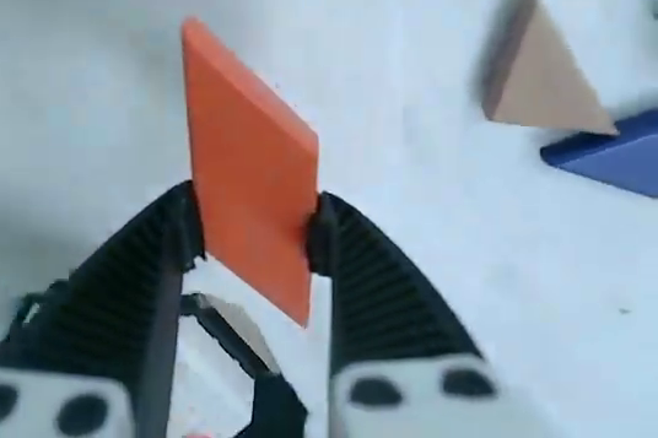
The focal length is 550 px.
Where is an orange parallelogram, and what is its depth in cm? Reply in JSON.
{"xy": [247, 165], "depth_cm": 11.3}
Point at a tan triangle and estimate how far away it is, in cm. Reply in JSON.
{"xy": [541, 77], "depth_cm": 13.5}
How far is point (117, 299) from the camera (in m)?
0.092
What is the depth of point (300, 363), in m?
0.217
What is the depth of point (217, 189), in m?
0.118
